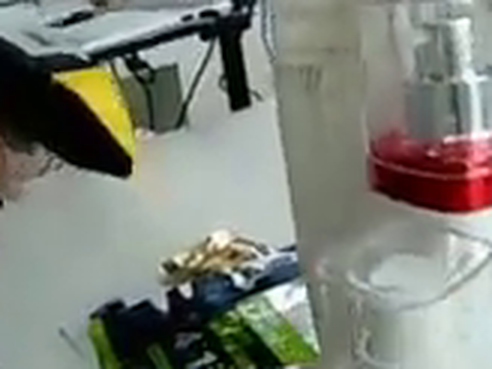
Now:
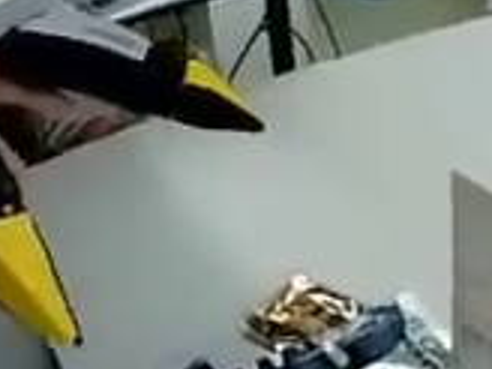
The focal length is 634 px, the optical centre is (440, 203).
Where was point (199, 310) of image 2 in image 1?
[124, 271]
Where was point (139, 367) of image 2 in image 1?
[59, 319]
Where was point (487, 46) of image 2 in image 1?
hidden
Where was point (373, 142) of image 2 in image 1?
hidden
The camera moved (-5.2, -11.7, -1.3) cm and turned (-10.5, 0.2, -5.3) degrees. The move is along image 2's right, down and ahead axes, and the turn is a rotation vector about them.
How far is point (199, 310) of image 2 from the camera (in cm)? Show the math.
In image 1: (124, 271)
Lens distortion: too large to triangulate
Estimated depth ~ 39.3 cm
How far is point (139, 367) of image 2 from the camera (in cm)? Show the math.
In image 1: (59, 319)
Lens distortion: too large to triangulate
Estimated depth ~ 34.9 cm
